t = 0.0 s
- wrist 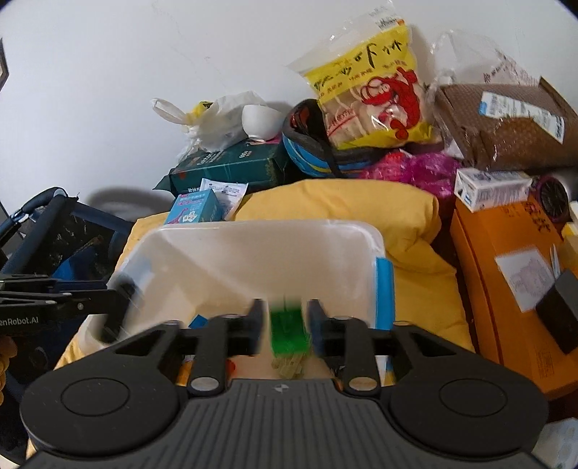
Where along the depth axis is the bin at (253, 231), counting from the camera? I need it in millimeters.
260mm
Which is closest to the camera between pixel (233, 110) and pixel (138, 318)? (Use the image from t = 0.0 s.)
Pixel (138, 318)
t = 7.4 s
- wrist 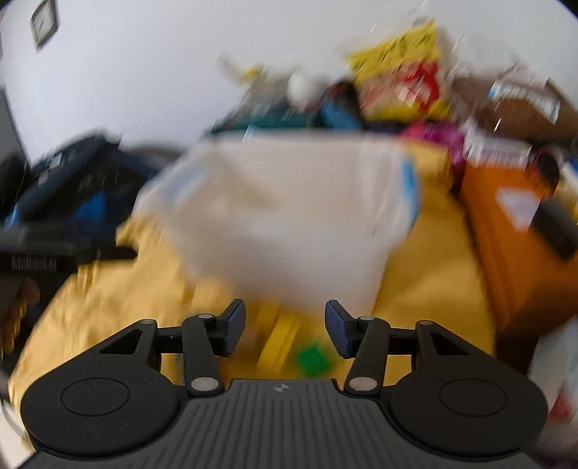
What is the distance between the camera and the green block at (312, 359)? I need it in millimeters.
224mm
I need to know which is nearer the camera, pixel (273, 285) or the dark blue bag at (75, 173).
Pixel (273, 285)
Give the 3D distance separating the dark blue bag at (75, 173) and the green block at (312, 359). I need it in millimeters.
646mm
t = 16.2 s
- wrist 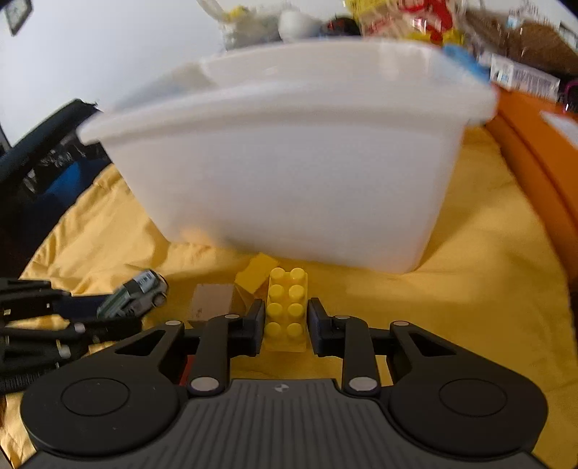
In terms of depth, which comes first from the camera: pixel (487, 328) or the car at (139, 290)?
Pixel (487, 328)
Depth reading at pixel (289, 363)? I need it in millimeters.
150mm
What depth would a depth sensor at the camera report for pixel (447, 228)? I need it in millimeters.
188mm
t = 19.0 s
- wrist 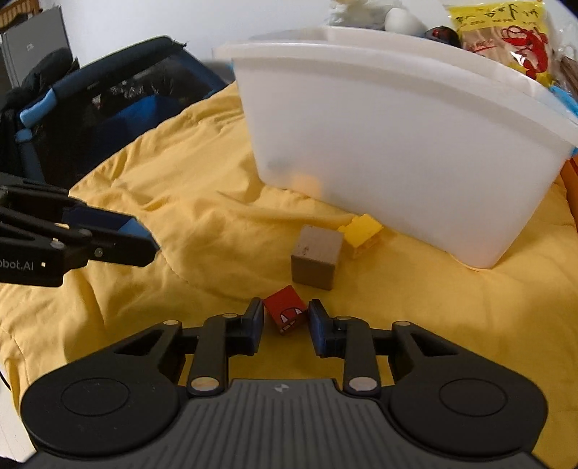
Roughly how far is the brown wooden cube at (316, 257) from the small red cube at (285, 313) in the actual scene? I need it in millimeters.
38mm
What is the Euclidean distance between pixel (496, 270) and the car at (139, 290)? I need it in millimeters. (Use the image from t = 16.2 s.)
252mm
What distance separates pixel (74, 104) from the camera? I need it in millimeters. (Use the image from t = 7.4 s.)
842mm
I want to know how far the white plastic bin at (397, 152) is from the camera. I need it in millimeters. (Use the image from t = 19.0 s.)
148mm
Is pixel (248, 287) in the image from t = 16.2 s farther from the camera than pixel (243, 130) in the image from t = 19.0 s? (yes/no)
No
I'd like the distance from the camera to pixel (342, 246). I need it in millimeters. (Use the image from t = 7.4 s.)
189mm
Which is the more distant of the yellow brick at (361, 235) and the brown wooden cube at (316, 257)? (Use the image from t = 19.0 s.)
The yellow brick
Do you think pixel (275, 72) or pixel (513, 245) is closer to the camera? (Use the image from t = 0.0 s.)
Pixel (513, 245)
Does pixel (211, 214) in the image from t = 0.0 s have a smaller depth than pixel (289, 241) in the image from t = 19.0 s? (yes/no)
No
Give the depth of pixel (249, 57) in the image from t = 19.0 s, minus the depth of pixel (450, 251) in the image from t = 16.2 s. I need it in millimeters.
-32mm
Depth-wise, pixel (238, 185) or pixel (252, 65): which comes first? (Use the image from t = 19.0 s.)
Pixel (252, 65)
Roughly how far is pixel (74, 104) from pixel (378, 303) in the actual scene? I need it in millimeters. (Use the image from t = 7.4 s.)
1429mm
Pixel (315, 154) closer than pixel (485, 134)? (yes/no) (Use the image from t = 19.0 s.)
No
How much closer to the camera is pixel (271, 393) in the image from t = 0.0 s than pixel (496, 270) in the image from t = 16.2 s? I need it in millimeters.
98mm
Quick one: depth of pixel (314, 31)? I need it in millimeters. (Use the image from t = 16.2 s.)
436mm
